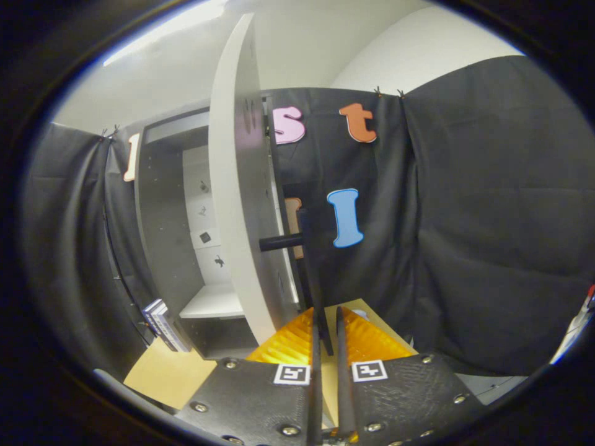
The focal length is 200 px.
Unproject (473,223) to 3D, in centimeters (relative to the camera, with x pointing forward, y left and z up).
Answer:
(62.0, -73.5, 0.8)

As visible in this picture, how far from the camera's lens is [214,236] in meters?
0.73

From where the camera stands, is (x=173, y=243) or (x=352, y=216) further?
(x=352, y=216)

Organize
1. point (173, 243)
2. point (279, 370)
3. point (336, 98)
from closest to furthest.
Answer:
point (279, 370)
point (173, 243)
point (336, 98)

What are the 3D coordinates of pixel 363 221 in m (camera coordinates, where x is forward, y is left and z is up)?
(0.970, -0.326, 0.011)

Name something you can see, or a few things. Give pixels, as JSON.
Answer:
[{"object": "tan table", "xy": [168, 375]}]

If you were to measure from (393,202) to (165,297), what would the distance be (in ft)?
3.43

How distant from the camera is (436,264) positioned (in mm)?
848

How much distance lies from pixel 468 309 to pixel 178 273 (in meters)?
1.24

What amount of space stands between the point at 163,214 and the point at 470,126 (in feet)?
3.95

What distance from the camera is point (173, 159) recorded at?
2.047 feet

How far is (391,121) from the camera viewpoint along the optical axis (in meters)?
0.91

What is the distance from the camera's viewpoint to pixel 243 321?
28.23 inches

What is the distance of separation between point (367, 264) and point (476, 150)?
82.5cm

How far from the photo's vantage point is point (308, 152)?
90.1cm

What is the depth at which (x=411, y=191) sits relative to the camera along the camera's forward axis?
0.94 m

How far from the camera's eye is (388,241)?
0.97m

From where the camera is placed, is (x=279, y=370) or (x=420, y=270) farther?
(x=420, y=270)
